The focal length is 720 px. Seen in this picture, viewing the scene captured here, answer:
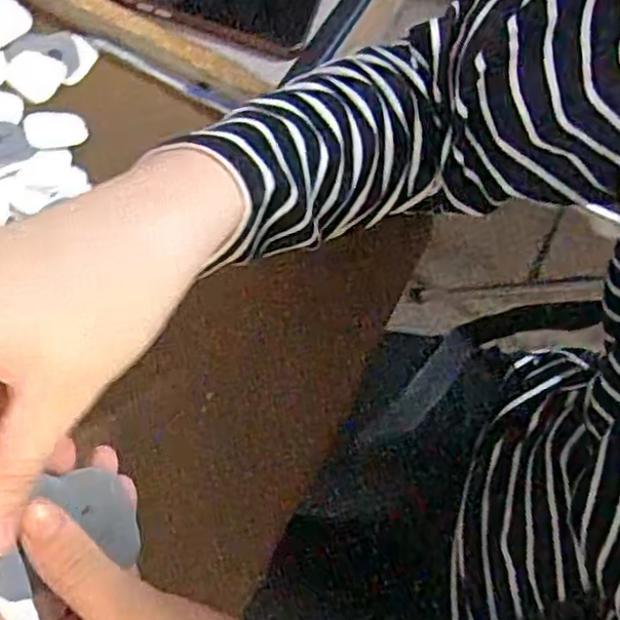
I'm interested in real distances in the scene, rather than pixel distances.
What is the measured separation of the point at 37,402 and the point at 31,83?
0.326 m

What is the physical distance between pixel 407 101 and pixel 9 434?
254mm

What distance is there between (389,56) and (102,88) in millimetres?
209

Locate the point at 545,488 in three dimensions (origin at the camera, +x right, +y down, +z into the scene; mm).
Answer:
(137, 105, 473)

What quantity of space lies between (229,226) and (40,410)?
0.290 feet

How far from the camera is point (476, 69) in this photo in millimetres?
349

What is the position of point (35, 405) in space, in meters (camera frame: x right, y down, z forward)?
(-0.084, 0.029, 0.212)

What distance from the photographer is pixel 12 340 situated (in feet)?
0.662

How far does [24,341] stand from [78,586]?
0.083m

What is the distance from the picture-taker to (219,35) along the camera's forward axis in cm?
48.9

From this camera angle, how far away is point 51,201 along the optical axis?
425mm

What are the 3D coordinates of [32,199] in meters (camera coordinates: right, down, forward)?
(-0.171, -0.068, 0.419)

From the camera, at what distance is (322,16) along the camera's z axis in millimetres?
523

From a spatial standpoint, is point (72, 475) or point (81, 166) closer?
point (72, 475)

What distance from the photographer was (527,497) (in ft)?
1.555

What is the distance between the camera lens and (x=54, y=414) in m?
0.217

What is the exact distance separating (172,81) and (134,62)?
0.031 meters

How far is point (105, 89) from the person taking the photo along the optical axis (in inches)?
18.55

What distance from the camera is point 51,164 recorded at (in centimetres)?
43.2
